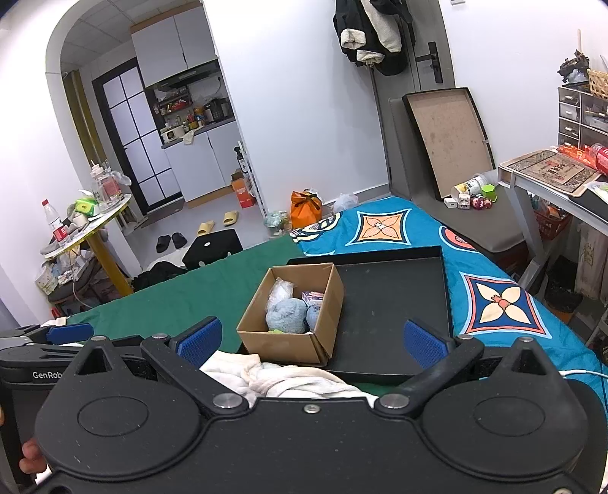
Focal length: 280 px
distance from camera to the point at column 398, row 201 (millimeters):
943
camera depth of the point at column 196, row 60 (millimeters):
2215
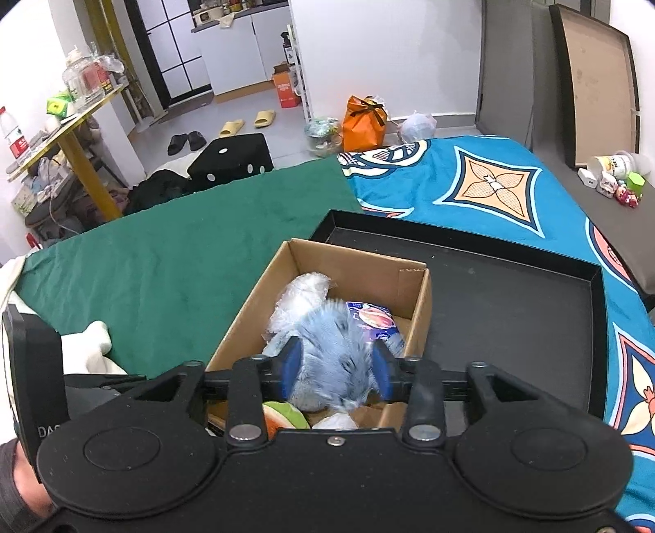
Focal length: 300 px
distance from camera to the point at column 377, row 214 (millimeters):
472
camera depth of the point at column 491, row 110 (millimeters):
1306
